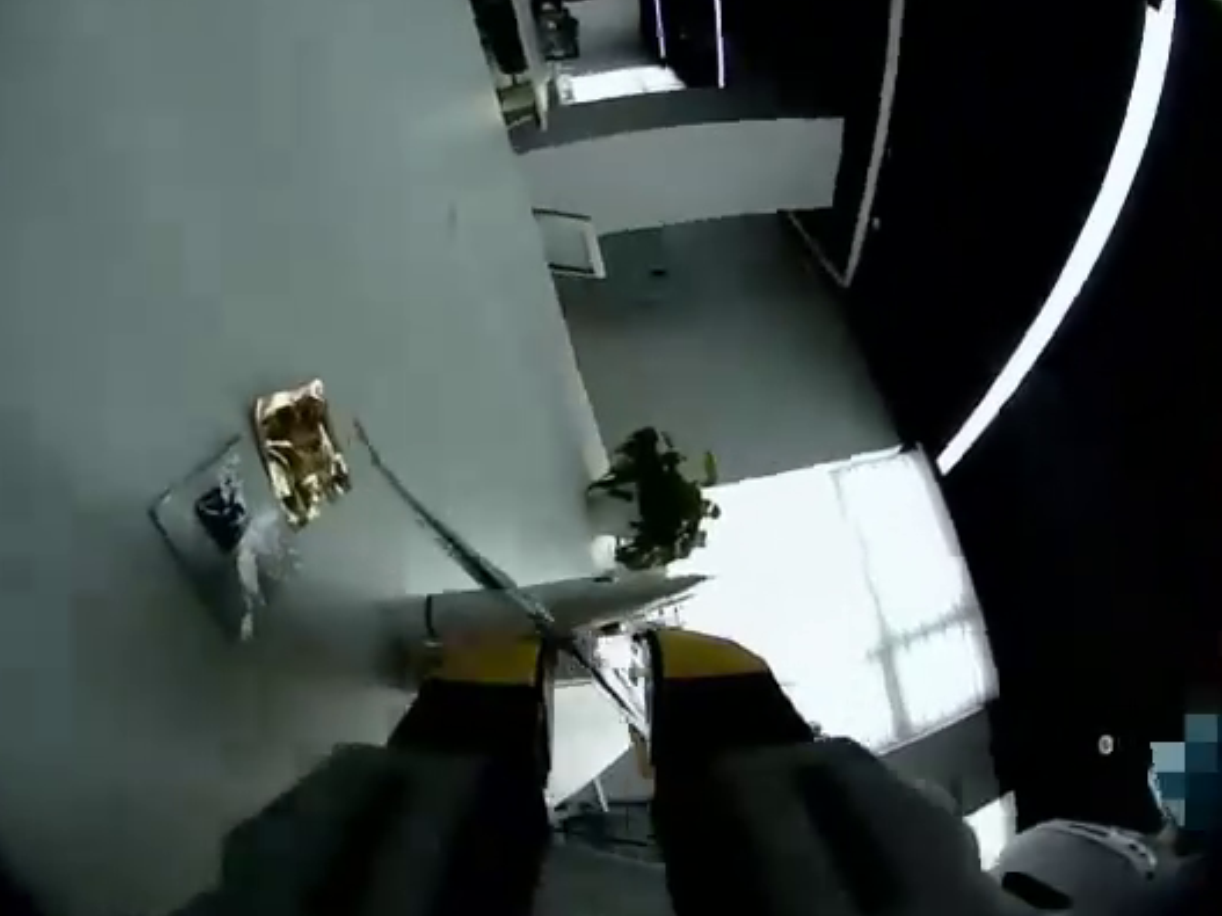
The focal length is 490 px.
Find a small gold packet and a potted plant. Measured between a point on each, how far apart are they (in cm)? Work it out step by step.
Small gold packet: pixel (295, 437), depth ≈ 20.6 cm
Potted plant: pixel (645, 502), depth ≈ 112.2 cm
Gap across the image ≈ 32.6 cm
Depth gap = 112.2 - 20.6 = 91.6 cm
Total distance = sqrt(gap across the image^2 + depth gap^2) = sqrt(32.6^2 + 91.6^2) = 97.2 cm
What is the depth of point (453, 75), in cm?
56.7
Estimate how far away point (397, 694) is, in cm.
23.4
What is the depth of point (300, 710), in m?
0.154
